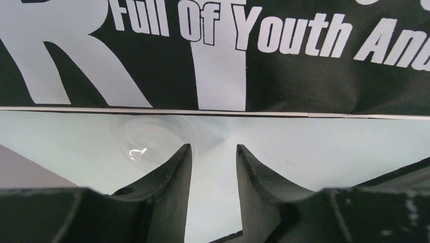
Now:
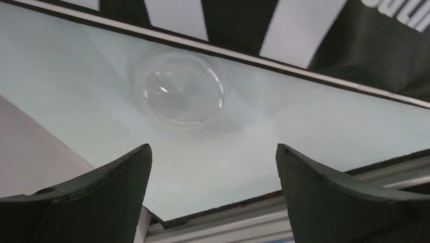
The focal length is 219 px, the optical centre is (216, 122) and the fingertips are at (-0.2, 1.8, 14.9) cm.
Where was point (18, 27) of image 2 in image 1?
[36, 124]
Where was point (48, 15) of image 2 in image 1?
[50, 111]
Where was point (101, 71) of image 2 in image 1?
[97, 139]
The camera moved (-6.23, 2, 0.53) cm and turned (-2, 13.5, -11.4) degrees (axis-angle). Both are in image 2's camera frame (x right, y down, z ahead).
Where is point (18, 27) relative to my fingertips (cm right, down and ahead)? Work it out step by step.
Match in image 1: (36, 124)
Lens distortion: small
Corrected for the turn = (36, 124) rotated by (2, -13.5, 11.4) degrees = (-69, 64)
Parallax in x = -69 - 18 = -87 px
Pixels from centre = -69 - 216 = -285 px
Depth = (focal length × move right - pixels from centre × move ahead) / parallax = (219 × (-6.23) - (-285) × 0.53) / (-87) = (-1364.37 - (-151.05)) / (-87) = -1213.32 / (-87) = 13.9 cm
Right of the camera ≈ -12.7 cm
Down from the camera ≈ -6.1 cm
Offset = (right, down, depth) - fingertips = (-12.7, -6.1, 13.9) - (-0.2, 1.8, 14.9) = (-12.5, -7.9, -1.0) cm
Would closing now pinch that exact spot? no
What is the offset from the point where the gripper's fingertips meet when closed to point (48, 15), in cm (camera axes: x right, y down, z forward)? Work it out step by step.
Match in image 1: (50, 111)
Lens distortion: small
Corrected for the turn = (50, 111) rotated by (2, -13.5, 11.4) degrees = (-44, 52)
Parallax in x = -44 - 48 = -92 px
Pixels from centre = -44 - 216 = -260 px
Depth = (focal length × move right - pixels from centre × move ahead) / parallax = (219 × (-6.23) - (-260) × 0.53) / (-92) = (-1364.37 - (-137.8)) / (-92) = -1226.57 / (-92) = 13.3 cm
Right of the camera = (x - centre x) × depth / focal length = (48 - 216) × 13.3 / 219 = -10.2 cm
Down from the camera = (y - centre y) × depth / focal length = (15 - 122) × 13.3 / 219 = -6.5 cm
Offset = (right, down, depth) - fingertips = (-10.2, -6.5, 13.3) - (-0.2, 1.8, 14.9) = (-10.0, -8.3, -1.6) cm
Would closing now pinch that exact spot? no
